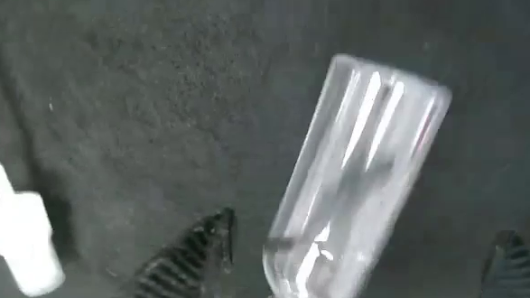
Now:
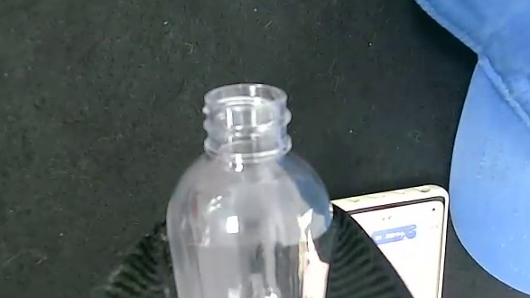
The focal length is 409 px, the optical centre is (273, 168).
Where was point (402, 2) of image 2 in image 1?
out of view
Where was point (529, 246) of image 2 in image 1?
out of view
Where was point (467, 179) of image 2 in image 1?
out of view
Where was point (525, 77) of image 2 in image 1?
out of view
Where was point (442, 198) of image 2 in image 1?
out of view
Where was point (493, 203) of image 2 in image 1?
out of view
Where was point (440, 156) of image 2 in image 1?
out of view
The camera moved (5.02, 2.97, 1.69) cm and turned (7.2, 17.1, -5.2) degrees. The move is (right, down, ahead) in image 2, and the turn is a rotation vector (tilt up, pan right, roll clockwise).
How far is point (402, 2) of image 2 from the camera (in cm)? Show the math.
In image 1: out of view, so can't triangulate
Estimated depth ≈ 16.8 cm
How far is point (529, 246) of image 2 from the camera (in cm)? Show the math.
In image 1: out of view, so can't triangulate
Estimated depth ≈ 19.7 cm
